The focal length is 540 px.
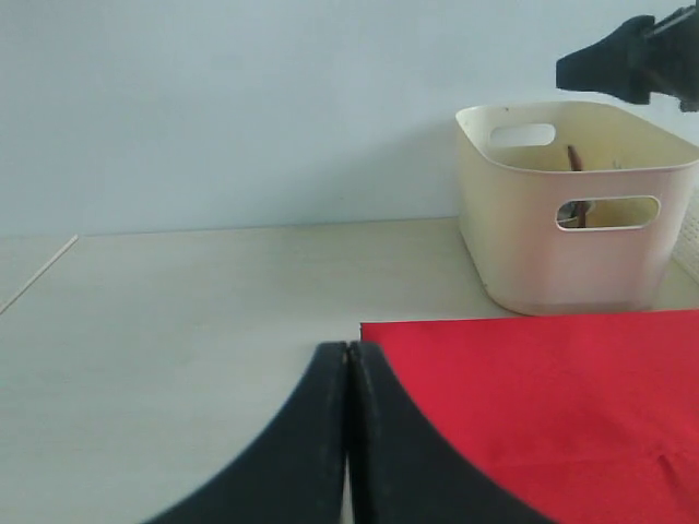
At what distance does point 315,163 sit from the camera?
645mm

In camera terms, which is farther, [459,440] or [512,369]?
[512,369]

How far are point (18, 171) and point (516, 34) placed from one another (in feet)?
1.933

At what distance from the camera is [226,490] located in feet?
0.209

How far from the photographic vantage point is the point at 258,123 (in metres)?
0.620

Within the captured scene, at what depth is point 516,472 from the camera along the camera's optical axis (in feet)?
1.083

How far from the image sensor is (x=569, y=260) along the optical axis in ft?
1.495

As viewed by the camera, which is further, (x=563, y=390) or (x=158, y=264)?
(x=158, y=264)

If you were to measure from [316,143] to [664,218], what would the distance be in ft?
1.195

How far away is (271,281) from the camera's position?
0.562 meters

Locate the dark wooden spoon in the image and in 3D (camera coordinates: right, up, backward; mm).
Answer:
[573, 161], at (265, 90, -633)

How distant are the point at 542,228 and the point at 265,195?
34.4 cm

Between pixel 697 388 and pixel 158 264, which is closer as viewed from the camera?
pixel 697 388

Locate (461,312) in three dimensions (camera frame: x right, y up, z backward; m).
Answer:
(0.105, -0.069, -0.494)

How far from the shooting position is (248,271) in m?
0.584

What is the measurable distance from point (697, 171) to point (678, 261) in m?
0.151

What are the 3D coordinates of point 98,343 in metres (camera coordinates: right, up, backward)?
(-0.221, -0.094, -0.482)

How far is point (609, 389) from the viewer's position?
0.388 meters
